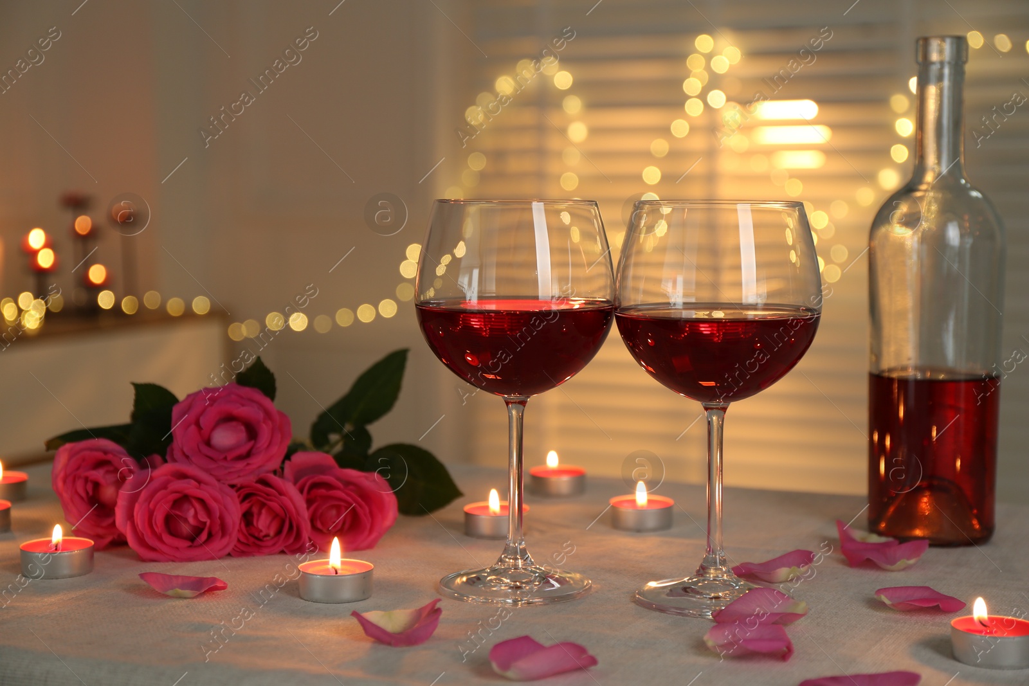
By my estimate, the glass wine bottle is 96.1cm from the camera.
The distance of the rose bouquet at (244, 473) from the wine glass stem at (516, 487) is about 15.8cm.
The distance between the lens and the wine glass rim at (723, 204) is 81.6cm.
The depth of the rose bouquet is 90.9cm.
The distance between the lens and the wine glass stem at (516, 487) is 87.0cm.
